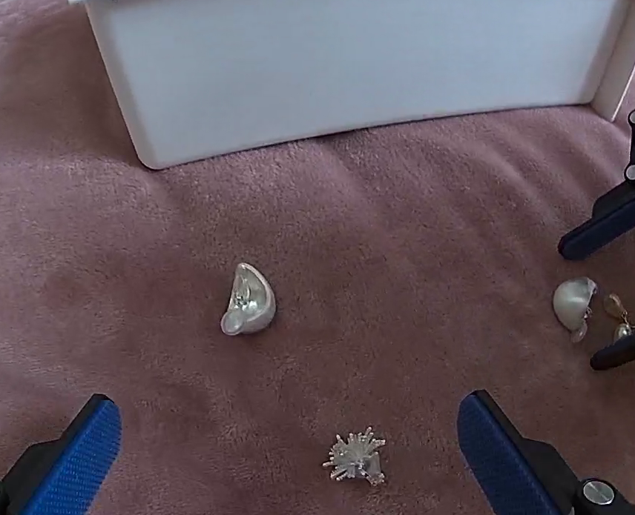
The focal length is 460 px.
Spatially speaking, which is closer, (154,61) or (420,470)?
(420,470)

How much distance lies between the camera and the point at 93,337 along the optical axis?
0.144 m

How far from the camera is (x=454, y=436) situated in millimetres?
138

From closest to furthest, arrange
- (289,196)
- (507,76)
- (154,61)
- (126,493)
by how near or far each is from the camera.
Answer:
(126,493), (154,61), (289,196), (507,76)

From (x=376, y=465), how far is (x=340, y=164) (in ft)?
0.445

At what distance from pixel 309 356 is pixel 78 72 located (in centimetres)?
22.8

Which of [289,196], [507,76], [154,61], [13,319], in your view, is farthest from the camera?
[507,76]

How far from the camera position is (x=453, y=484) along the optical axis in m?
0.128

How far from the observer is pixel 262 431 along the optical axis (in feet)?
0.456

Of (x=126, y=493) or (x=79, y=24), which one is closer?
(x=126, y=493)

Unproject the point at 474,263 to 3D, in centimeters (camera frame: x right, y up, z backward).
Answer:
(6.4, -0.2, -17.9)

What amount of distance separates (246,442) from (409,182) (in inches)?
5.27

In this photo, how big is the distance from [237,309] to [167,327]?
0.087ft

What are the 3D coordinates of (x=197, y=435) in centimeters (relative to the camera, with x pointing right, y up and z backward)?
(-3.8, -5.7, -13.5)

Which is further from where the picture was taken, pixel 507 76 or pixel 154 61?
pixel 507 76

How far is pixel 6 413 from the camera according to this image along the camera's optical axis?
0.375ft

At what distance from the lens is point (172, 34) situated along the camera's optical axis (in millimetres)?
150

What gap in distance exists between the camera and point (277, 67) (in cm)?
17.9

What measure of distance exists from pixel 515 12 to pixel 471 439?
0.617ft

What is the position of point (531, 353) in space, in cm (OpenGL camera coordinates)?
(8.1, -3.5, -15.5)

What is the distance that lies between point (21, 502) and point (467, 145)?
0.749ft

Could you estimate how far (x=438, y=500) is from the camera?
0.126m

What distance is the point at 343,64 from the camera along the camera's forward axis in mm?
187
